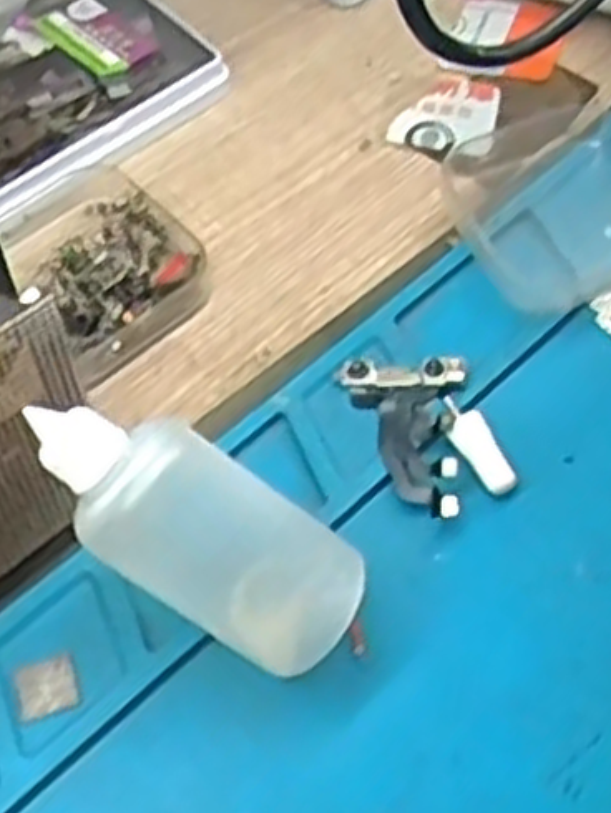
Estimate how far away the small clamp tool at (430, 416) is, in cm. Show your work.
Opposite edges: (369, 359), (443, 519)
True size parallel to the image plane ≈ 4.8 cm
Apparent size = √((443 - 369)² + (519 - 359)²) = 176 px
Focal length ≈ 1230 px
Depth = focal length × true size / apparent size = 1230 × 4.8 / 176 = 33.5 cm
